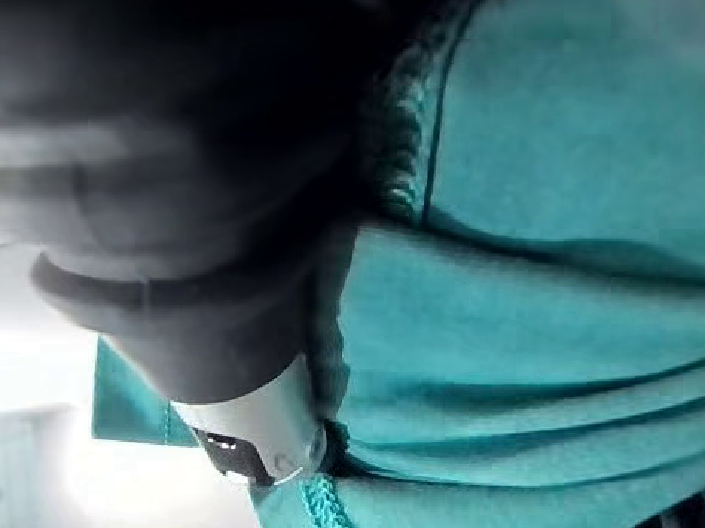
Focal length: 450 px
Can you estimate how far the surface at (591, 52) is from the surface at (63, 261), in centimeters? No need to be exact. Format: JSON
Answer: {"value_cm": 9}
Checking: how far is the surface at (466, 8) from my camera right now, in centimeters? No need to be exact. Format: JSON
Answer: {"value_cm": 8}
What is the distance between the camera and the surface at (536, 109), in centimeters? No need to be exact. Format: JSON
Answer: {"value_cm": 8}
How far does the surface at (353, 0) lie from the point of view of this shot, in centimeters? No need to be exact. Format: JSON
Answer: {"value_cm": 7}
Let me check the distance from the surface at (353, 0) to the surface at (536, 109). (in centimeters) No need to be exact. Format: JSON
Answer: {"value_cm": 3}
